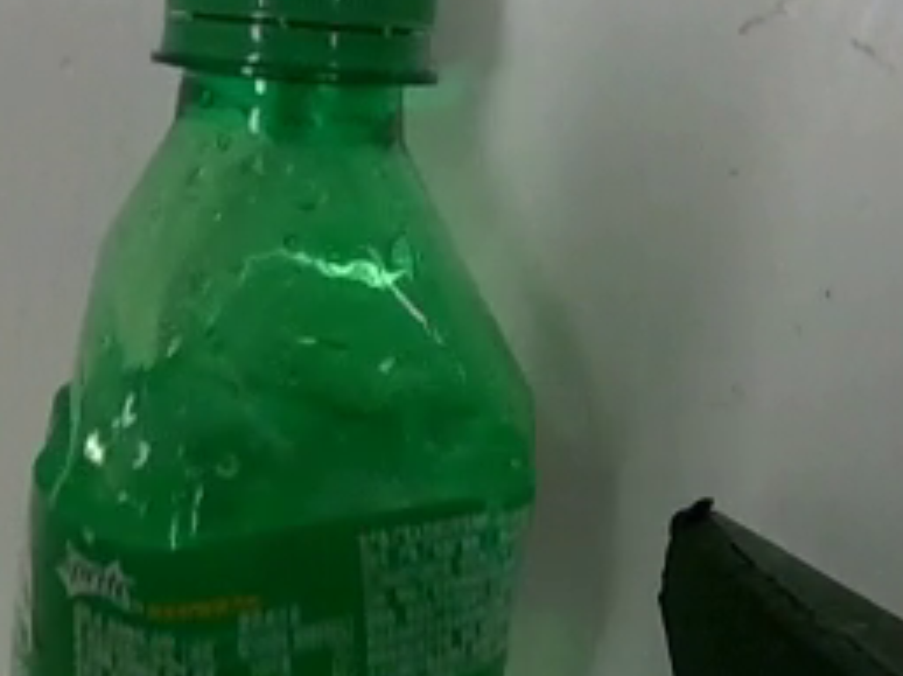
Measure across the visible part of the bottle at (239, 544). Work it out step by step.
Physical size: about 5.4 cm
Edges: (34, 514), (512, 585)
Size in pixels = sqrt((512 - 34)^2 + (585 - 514)^2) = 483 px
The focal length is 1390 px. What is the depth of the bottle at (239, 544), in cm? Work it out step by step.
Distance from the camera = focal length * physical size / size in pixels = 1390 * 5.4 / 483 = 15.5 cm
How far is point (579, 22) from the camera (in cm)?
16.4
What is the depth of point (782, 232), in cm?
16.6
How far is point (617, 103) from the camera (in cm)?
16.6
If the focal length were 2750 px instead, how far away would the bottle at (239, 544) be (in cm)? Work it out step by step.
Distance from the camera = focal length * physical size / size in pixels = 2750 * 5.4 / 483 = 30.7 cm
